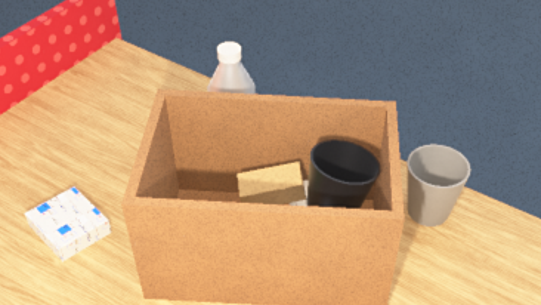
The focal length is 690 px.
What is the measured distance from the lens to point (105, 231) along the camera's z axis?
3.024 ft

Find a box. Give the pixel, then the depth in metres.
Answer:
(68, 224), 0.908 metres

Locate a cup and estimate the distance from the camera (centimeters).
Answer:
[438, 172], 94.6 centimeters

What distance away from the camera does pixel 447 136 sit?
6.959 ft

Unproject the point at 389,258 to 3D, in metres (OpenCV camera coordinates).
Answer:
(0.135, 0.119, 0.761)

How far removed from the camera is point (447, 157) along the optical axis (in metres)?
0.928

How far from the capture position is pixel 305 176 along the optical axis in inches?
37.34

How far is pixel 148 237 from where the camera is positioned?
76.9 cm

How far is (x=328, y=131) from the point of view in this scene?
2.919 feet

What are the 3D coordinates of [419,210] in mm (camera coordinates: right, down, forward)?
(202, 80, 917)

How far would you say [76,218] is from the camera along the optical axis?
36.05 inches

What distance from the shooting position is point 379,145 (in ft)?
2.950
